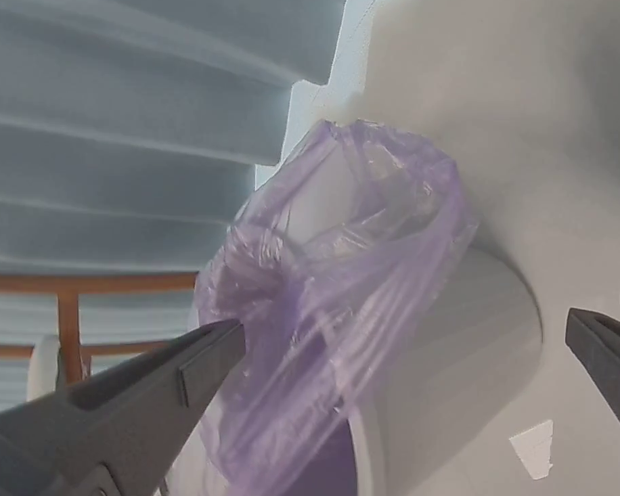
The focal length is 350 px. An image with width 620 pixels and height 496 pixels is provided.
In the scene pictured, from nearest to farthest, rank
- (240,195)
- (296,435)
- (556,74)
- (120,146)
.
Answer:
(296,435) < (556,74) < (120,146) < (240,195)

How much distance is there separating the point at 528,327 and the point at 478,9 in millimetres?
349

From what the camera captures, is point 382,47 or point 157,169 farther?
point 157,169

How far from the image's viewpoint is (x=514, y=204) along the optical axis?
0.994 ft

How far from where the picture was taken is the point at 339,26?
503 millimetres

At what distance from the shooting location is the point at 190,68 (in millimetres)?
533

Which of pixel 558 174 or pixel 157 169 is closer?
pixel 558 174

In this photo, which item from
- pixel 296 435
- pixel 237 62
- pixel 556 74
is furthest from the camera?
pixel 237 62

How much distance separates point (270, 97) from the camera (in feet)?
2.016

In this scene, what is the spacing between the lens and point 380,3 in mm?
437

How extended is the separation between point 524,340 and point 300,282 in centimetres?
21.4

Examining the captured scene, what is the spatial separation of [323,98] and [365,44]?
132mm

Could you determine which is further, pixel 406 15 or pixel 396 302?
pixel 406 15

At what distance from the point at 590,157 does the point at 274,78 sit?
53.6cm

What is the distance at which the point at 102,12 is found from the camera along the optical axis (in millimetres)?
354

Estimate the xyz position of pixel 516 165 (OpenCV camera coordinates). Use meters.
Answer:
(0.201, -0.075, 0.297)

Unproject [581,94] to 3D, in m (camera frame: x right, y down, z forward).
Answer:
(0.241, -0.130, 0.229)

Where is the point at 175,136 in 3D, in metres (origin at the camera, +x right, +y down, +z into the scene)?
(-0.226, -0.170, 0.557)

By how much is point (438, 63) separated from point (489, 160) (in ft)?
0.468

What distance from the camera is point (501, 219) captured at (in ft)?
1.039

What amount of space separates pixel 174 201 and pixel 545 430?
68.4 cm

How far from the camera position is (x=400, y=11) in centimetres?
40.4

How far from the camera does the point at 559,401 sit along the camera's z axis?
272mm
